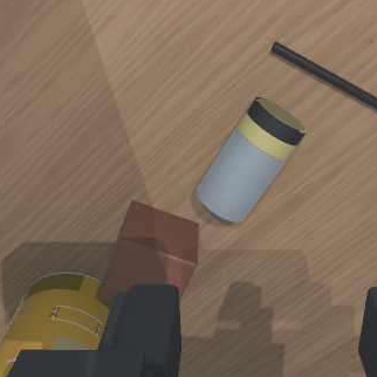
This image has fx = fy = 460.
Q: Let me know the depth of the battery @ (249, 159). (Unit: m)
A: 0.188 m
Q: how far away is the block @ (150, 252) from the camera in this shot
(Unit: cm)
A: 20.0 cm
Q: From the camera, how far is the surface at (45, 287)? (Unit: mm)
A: 236 mm
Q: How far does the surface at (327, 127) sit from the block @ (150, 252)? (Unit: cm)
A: 9.7 cm
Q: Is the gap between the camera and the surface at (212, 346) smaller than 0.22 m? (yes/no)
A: no
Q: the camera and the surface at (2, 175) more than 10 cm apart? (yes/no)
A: yes
